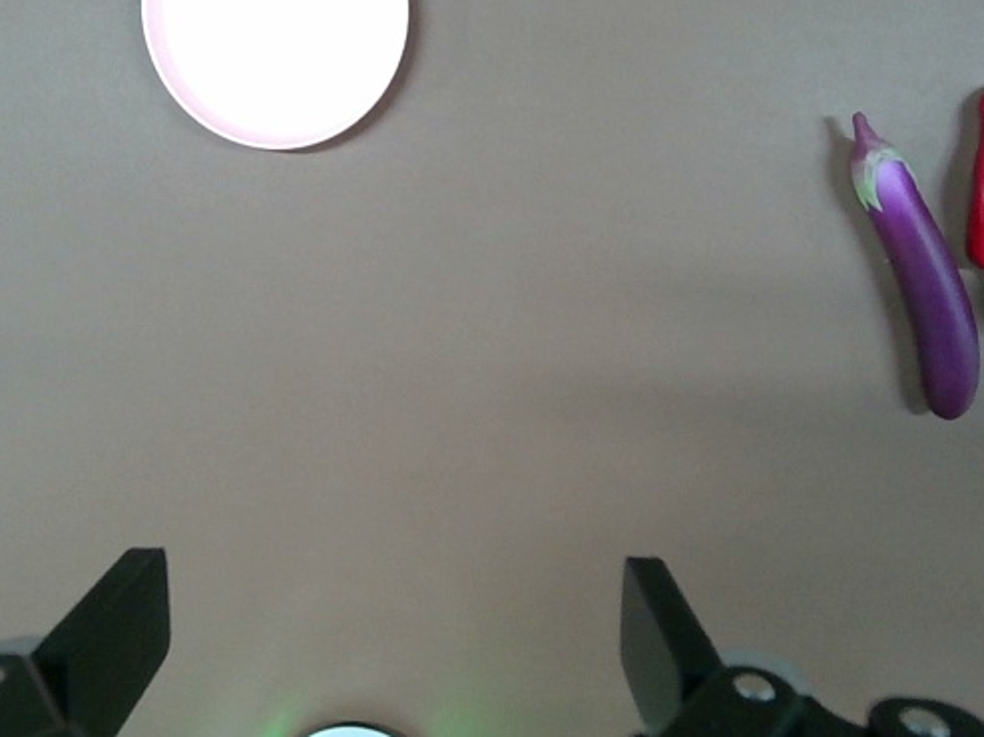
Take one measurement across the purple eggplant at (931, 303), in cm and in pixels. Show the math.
True size ≈ 22.8 cm
Endpoints: (873, 131), (967, 408)
Apparent size = √((967 - 873)² + (408 - 131)²) = 293 px
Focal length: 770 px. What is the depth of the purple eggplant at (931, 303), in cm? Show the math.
Depth = focal length × true size / apparent size = 770 × 22.8 / 293 = 59.9 cm
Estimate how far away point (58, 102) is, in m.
0.61
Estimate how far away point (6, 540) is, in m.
0.68
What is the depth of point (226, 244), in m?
0.62
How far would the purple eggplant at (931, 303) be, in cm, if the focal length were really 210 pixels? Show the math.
Depth = focal length × true size / apparent size = 210 × 22.8 / 293 = 16.3 cm
